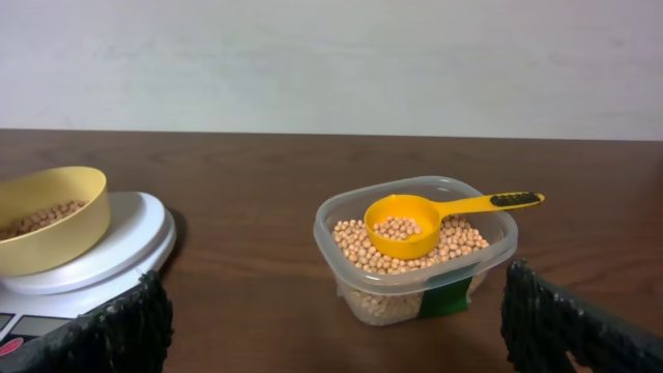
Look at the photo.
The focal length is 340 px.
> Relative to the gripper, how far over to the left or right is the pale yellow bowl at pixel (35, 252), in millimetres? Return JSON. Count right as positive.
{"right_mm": -229}
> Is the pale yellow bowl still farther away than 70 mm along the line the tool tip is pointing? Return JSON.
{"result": true}
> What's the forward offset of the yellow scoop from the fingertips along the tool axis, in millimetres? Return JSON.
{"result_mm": 203}
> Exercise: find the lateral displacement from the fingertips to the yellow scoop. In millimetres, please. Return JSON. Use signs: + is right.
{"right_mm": 64}
